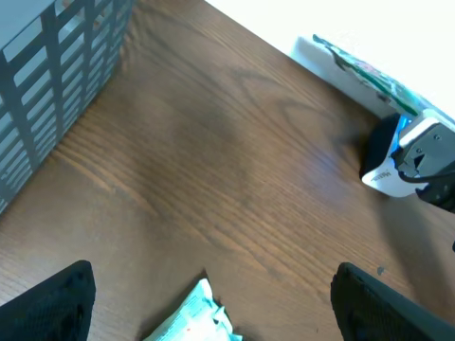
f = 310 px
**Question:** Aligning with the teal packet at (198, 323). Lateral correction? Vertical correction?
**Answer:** Correction is 12mm left and 220mm down.

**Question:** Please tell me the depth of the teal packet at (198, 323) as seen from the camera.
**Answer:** Roughly 330mm from the viewpoint.

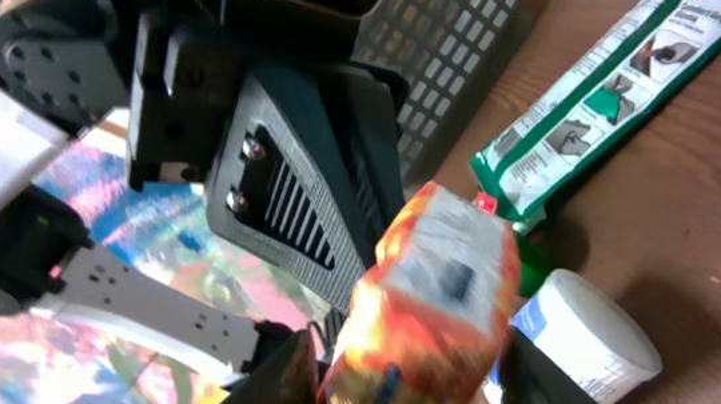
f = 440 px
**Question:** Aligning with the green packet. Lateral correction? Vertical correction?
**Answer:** Correction is 243mm right and 77mm up.

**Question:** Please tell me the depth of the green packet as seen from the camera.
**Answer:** Roughly 348mm from the viewpoint.

